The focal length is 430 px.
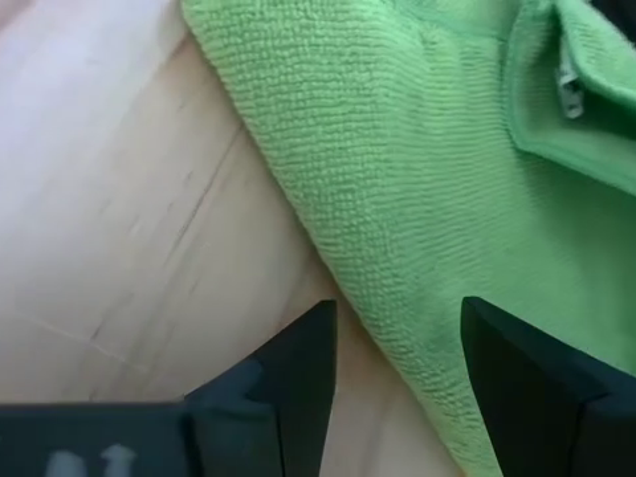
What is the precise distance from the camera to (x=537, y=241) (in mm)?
149

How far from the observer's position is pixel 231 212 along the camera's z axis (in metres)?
0.099

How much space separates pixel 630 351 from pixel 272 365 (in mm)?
151

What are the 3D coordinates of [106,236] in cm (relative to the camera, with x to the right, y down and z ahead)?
(-4.0, 0.0, 8.5)

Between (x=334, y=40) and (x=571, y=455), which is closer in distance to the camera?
(x=571, y=455)

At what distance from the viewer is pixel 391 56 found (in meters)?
0.115

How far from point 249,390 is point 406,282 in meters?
0.060

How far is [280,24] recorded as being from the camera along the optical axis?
100 mm

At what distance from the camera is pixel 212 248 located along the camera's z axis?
95 millimetres

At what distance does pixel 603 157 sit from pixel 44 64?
158mm

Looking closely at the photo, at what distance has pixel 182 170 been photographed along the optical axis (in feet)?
0.311

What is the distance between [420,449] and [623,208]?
0.116 meters

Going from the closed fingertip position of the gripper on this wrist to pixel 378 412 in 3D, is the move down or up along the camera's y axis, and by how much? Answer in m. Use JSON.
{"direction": "down", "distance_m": 0.024}

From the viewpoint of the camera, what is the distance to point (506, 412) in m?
0.077

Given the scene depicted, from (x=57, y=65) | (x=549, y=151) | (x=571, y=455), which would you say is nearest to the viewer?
(x=571, y=455)

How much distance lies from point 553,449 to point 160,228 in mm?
81

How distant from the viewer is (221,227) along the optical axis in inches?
3.81

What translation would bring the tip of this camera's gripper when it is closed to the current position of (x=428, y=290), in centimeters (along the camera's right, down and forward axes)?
(1.1, -0.6, 0.9)

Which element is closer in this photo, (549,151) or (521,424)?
(521,424)

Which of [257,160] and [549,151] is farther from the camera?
[549,151]

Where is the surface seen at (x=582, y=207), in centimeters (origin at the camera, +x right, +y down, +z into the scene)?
(10.1, -1.2, 15.5)

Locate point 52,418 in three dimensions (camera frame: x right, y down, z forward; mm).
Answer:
(-22, 15, 37)

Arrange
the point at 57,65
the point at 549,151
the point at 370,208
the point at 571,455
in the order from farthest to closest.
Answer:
the point at 549,151, the point at 370,208, the point at 57,65, the point at 571,455

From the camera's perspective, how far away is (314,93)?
10.3 centimetres

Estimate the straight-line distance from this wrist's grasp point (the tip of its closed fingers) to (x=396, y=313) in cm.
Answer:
0.1

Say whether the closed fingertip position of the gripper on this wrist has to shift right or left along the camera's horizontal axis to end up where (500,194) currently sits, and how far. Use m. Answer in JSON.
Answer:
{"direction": "right", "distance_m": 0.042}

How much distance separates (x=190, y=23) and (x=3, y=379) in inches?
3.09
